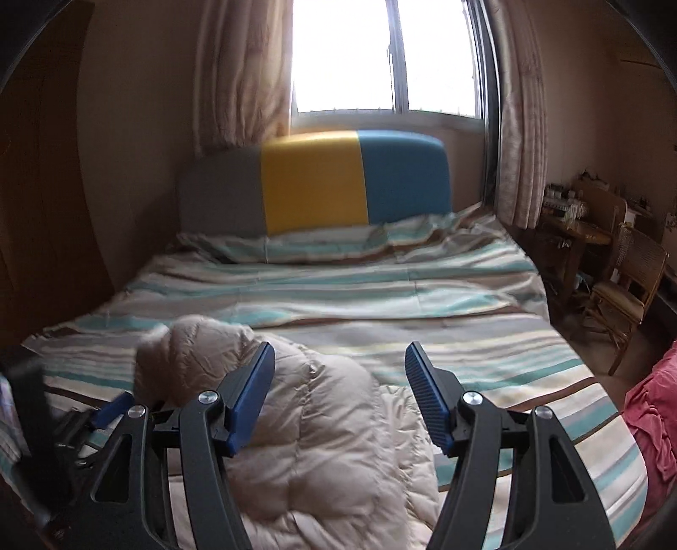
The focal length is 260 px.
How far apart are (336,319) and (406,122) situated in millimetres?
1142

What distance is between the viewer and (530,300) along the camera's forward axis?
24.73 inches

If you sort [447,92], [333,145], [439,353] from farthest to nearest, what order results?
[447,92] > [333,145] > [439,353]

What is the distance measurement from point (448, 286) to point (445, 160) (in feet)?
2.210

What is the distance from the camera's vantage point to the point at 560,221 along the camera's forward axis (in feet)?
3.404

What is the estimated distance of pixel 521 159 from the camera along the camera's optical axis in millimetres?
1029

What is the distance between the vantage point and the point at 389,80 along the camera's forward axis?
1.020 metres

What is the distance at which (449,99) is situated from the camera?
3.564 ft

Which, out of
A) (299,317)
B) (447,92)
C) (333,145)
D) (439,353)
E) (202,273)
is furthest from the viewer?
(447,92)

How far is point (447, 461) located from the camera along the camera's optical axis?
235 millimetres

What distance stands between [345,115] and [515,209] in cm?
102.9

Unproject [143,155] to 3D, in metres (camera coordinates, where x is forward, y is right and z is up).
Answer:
(0.972, -1.038, 0.692)

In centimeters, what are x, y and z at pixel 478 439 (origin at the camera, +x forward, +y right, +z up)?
(5.4, 3.7, -4.1)

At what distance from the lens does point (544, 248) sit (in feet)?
4.112

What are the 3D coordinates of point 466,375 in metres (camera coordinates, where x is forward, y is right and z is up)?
(0.341, 0.189, -0.134)

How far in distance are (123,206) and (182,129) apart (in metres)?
0.597

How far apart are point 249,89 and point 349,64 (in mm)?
547

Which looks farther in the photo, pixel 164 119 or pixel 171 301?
pixel 164 119

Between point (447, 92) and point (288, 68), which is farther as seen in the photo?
point (447, 92)

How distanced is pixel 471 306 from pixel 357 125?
1020mm

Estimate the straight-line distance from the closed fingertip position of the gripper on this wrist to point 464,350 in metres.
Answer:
0.334

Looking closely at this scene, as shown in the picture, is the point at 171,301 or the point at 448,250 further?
the point at 448,250

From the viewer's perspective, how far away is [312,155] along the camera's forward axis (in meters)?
0.877

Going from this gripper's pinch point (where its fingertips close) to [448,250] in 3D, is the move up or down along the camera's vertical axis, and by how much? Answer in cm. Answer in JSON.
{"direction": "up", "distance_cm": 15.4}

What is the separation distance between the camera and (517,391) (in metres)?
0.301

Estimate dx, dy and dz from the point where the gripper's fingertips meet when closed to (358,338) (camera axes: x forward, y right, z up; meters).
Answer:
(0.292, 0.030, -0.049)

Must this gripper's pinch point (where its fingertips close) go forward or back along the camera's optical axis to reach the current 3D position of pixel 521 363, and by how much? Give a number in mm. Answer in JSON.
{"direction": "forward", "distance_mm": 215}
